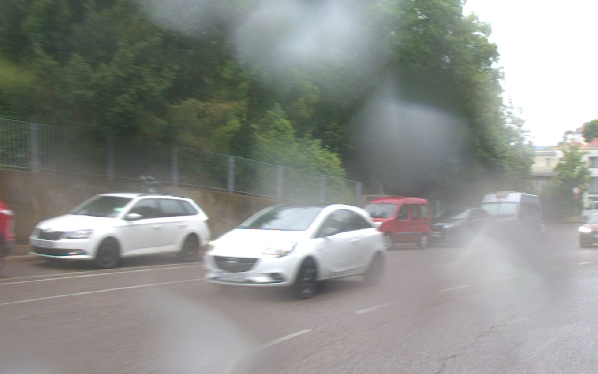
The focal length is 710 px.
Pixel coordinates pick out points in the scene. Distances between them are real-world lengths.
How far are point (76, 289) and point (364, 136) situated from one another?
2475 centimetres

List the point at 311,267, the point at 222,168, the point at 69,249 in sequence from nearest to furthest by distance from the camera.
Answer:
the point at 311,267 → the point at 69,249 → the point at 222,168

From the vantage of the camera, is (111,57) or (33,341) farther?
(111,57)

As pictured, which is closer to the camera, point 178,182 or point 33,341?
point 33,341

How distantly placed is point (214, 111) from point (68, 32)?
4.24 meters

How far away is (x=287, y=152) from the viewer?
29.5 m

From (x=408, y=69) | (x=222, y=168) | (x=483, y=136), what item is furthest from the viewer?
(x=483, y=136)

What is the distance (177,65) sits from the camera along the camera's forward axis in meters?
19.6

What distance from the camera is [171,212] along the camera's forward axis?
16.5 m

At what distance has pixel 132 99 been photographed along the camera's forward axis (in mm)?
18706

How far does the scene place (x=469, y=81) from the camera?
1430 inches

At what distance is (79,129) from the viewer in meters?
19.8

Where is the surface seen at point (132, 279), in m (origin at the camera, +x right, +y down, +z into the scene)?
(-2.90, 1.55, 12.60)

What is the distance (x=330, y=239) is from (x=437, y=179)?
2425 centimetres

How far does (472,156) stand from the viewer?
42253mm

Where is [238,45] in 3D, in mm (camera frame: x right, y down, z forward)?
(-1779, -3986, 21446)

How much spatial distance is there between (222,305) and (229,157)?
15.7 m

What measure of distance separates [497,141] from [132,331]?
36.5 metres

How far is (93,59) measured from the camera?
1897 cm

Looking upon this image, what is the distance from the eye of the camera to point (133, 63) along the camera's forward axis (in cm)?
1874

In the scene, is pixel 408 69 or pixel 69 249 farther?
pixel 408 69

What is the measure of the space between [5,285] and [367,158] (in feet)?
106

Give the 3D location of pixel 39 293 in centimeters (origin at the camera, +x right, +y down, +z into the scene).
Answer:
(-369, 146, 1044)
